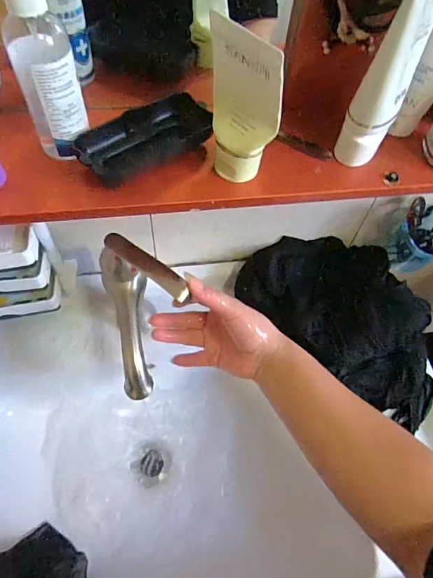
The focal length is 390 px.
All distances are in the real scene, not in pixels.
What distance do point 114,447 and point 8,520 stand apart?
149mm

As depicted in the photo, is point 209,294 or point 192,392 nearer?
point 209,294

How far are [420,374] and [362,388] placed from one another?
0.077m

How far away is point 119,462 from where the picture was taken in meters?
0.585

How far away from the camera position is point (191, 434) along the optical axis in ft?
1.947

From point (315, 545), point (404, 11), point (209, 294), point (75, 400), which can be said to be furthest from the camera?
point (75, 400)

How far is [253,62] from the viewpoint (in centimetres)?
23.6

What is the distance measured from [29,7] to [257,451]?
0.540 m

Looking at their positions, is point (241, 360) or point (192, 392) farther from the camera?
point (192, 392)

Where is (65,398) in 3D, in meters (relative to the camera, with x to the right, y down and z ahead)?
(-0.221, 0.159, 0.591)

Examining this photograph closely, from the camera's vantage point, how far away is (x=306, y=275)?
1.726 feet

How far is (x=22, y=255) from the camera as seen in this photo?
390 mm

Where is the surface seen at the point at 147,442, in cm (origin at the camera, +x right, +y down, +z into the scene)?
(-10.2, 22.6, 59.6)

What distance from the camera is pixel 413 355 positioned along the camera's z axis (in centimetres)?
49.3

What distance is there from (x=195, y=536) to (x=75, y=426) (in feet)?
0.733

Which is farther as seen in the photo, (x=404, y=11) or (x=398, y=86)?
(x=398, y=86)

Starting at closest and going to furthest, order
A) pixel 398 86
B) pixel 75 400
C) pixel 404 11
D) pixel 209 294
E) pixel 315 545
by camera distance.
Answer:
pixel 404 11
pixel 398 86
pixel 209 294
pixel 315 545
pixel 75 400

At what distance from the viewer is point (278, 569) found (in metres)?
0.495

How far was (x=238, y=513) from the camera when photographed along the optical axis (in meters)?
0.533

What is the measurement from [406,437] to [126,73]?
0.417 meters

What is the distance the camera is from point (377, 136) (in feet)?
1.034

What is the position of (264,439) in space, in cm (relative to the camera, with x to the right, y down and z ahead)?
(6.8, 21.0, 56.0)

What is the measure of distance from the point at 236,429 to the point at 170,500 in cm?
12.7
